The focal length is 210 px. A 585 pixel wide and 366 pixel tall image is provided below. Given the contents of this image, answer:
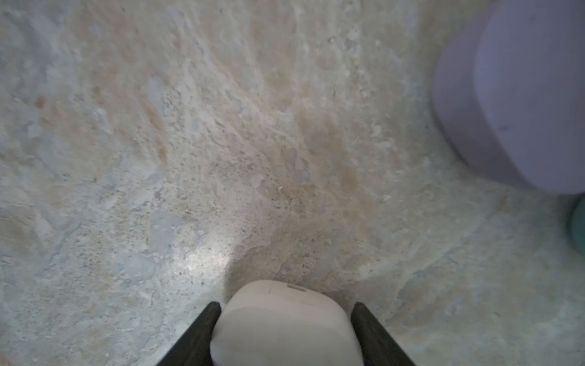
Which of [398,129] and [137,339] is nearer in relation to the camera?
[398,129]

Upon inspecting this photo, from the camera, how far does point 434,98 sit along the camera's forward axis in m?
0.078

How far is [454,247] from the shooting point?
0.300 ft

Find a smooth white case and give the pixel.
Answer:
(285,330)

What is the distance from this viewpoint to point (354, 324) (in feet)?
0.277

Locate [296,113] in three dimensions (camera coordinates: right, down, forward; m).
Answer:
(0.006, -0.032, 0.083)

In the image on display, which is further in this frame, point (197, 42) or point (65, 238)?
point (65, 238)

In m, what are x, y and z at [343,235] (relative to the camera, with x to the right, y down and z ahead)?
(0.028, 0.016, 0.093)

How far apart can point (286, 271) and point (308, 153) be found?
53 millimetres

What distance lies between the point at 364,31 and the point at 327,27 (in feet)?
0.045

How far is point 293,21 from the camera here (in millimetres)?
77

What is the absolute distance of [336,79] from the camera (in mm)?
80

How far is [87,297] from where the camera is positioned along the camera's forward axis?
10.8cm

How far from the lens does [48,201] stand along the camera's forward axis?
98 millimetres

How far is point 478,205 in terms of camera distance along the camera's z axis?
0.285 feet

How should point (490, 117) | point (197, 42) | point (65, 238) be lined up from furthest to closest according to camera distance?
1. point (65, 238)
2. point (197, 42)
3. point (490, 117)

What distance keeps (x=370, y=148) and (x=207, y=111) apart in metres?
0.069

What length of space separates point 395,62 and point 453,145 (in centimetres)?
3.9

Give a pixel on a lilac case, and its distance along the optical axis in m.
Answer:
[518,95], 0.058 m
